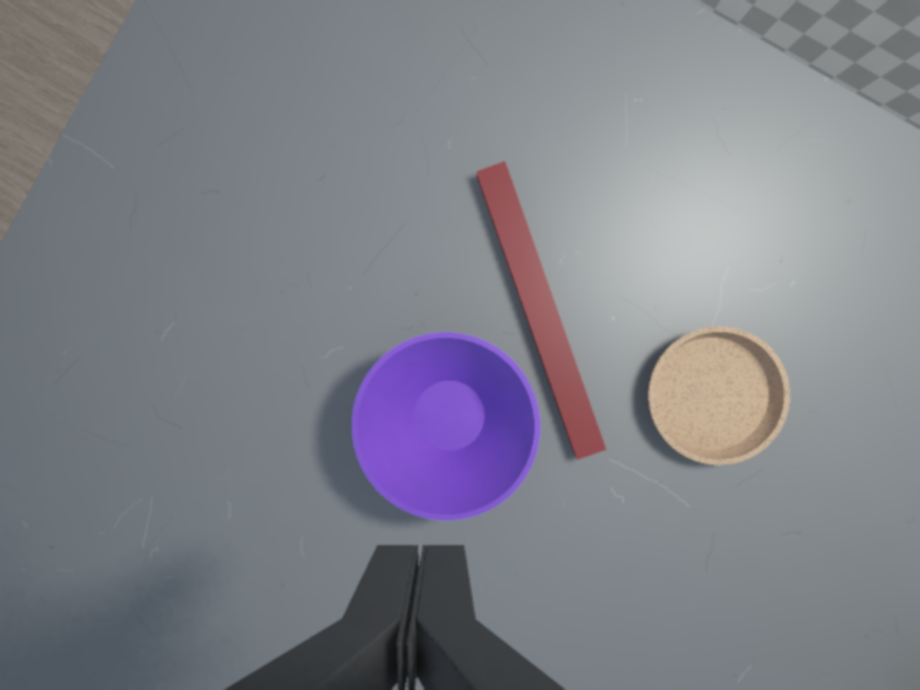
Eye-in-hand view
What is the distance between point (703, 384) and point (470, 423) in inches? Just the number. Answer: 5.1
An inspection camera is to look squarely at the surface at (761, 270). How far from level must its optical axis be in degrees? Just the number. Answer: 90
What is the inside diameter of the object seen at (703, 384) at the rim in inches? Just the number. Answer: 2.7
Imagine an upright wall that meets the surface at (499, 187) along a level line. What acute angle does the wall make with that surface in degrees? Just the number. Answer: 90
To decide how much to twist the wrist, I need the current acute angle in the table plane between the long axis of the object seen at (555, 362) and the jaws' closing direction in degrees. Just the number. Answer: 71
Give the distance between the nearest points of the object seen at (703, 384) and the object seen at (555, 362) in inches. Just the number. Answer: 1.1
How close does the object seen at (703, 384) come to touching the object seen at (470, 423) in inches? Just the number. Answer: 2.7
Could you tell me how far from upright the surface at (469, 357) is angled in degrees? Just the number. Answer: 33
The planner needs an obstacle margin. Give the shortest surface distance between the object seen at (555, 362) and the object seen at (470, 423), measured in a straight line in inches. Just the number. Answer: 1.1
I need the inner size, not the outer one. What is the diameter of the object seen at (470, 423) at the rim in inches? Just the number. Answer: 3.4
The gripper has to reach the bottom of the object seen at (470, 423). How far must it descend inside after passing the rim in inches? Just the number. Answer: 1.4
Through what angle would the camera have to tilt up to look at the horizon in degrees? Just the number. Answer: 88
